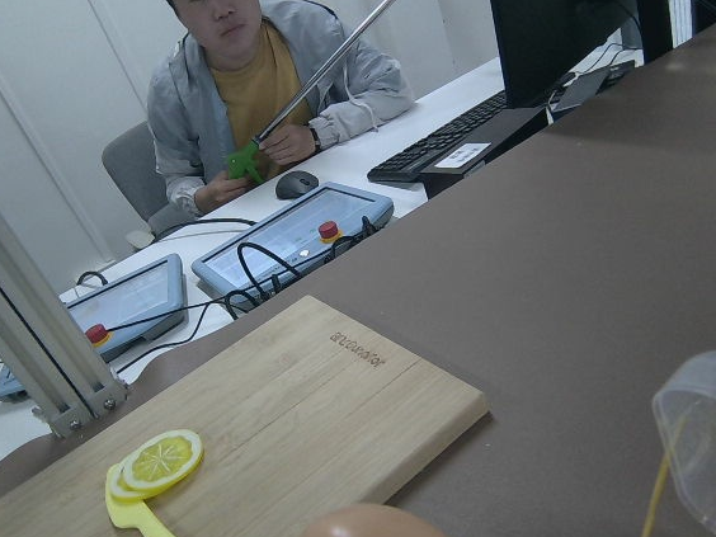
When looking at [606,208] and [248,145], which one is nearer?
[606,208]

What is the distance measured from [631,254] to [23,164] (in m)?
2.415

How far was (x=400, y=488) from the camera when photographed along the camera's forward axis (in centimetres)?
35.8

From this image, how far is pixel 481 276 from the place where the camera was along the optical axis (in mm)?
533

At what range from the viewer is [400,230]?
66.6 centimetres

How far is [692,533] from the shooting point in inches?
11.02

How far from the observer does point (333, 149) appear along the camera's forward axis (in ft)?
4.626

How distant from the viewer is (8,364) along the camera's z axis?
490mm

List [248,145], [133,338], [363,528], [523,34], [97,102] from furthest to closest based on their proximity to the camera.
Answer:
[97,102] → [248,145] → [133,338] → [523,34] → [363,528]

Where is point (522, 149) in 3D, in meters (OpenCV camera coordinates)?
(0.206, -0.149, 0.747)

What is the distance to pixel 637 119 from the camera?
70.5 centimetres

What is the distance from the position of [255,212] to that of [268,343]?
72.7 cm

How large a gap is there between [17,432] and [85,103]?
1.902 meters

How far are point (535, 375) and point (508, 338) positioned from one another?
47mm

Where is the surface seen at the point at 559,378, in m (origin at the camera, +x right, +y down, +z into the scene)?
(0.134, 0.074, 0.394)

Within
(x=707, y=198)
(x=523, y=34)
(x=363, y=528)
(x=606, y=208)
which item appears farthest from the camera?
(x=523, y=34)

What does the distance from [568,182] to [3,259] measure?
53.8 cm

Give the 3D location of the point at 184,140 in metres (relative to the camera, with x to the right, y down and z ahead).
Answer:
(-0.413, -0.306, 1.413)

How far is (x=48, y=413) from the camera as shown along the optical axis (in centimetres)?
51.5

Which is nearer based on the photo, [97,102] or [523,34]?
[523,34]

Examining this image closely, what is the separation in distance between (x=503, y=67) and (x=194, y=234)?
0.716 metres

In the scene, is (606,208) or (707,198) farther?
(606,208)

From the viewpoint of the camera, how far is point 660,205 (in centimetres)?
53.4
